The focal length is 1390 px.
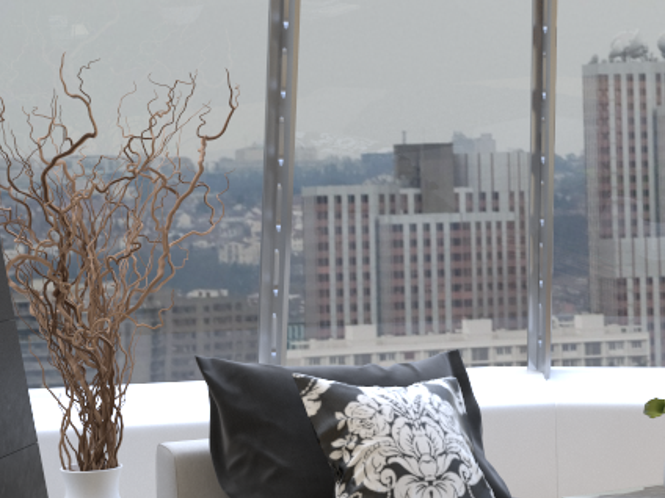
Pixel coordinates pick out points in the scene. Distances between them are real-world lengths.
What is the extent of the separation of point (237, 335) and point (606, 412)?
168 centimetres

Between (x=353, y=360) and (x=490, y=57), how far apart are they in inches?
60.6

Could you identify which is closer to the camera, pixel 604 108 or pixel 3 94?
pixel 3 94

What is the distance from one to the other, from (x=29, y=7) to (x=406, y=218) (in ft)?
6.20

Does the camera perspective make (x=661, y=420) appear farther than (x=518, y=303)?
No

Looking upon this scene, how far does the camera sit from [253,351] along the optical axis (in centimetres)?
638

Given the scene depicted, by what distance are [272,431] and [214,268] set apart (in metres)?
1.77

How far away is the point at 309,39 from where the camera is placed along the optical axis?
6001mm

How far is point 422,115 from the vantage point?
244 inches

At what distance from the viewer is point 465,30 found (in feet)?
20.1

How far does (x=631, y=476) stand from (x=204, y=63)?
2568 mm

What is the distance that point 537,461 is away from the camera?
6.13m

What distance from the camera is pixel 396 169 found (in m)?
6.26

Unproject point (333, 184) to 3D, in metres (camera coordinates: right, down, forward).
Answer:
(0.01, -0.29, 6.22)

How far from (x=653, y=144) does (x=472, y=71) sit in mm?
881

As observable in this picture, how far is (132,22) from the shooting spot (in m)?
5.83

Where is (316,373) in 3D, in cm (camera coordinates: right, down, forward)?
(-5, 42, 472)

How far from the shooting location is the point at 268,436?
455 cm

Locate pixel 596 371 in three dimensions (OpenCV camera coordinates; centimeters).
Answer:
(123, 57, 646)

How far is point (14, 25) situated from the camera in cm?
574

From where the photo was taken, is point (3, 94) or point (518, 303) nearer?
point (3, 94)
